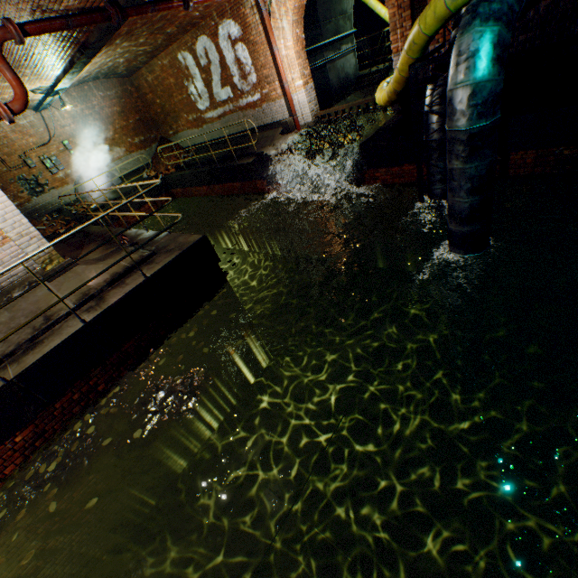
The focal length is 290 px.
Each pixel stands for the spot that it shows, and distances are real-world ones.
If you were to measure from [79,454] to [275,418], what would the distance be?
4271mm

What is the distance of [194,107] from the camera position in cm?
1374

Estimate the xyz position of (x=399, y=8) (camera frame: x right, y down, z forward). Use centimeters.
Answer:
(276, -700, 721)

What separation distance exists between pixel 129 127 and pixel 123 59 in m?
3.70

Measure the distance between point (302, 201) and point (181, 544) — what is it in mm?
10013

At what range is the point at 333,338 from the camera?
9539mm

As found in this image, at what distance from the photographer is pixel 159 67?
527 inches

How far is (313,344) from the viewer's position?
943 centimetres

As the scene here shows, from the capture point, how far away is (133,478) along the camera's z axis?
6.03m

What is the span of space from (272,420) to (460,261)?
590 centimetres

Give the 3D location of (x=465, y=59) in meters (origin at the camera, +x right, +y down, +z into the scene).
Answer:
(2.10, -2.73, 3.44)

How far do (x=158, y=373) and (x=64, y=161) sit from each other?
13605 mm

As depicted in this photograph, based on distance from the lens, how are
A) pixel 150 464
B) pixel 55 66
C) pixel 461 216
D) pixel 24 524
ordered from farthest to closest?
pixel 55 66, pixel 150 464, pixel 24 524, pixel 461 216

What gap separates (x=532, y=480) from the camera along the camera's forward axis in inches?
219

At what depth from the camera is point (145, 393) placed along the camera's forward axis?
5.92m

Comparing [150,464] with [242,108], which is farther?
[242,108]

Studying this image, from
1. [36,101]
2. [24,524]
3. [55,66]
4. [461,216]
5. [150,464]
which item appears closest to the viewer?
[461,216]

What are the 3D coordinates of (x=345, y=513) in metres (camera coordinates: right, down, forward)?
(1.18, 4.69, 6.04)

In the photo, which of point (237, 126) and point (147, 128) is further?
point (147, 128)

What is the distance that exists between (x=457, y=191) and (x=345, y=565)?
6.86 metres

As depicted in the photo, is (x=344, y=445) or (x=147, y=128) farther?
(x=147, y=128)

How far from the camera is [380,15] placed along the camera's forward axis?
1452 cm

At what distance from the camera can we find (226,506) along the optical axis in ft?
21.5
